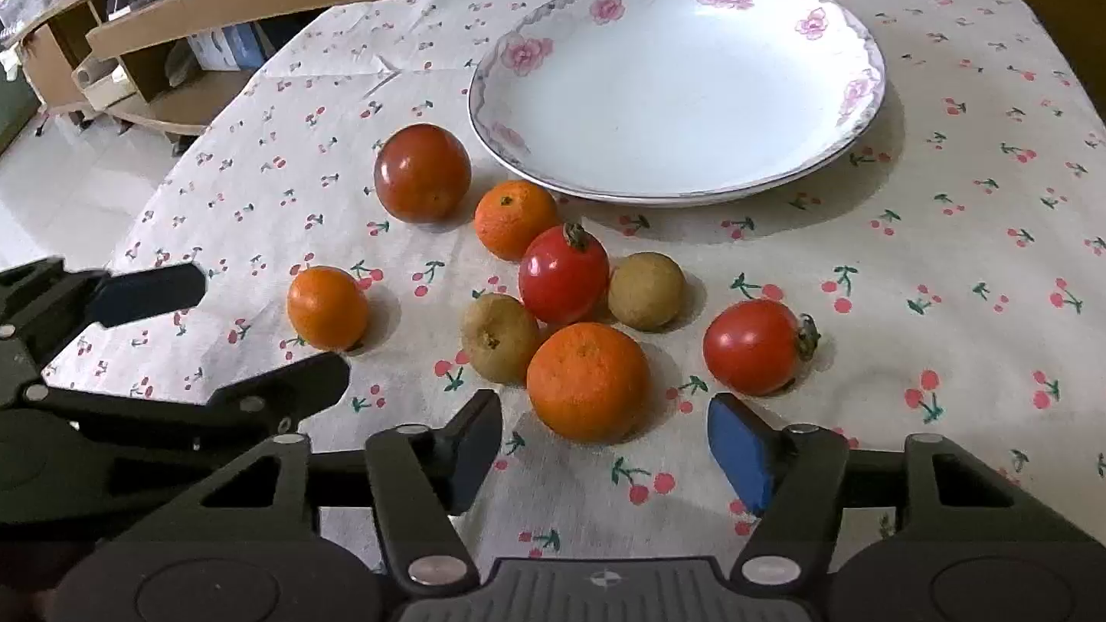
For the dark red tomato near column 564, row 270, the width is 2.9 cm.
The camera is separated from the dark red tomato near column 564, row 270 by 18.0 cm.
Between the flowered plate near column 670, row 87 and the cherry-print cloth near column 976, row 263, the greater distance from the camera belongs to the flowered plate.
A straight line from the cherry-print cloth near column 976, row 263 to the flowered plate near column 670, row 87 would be 16.1 cm long.
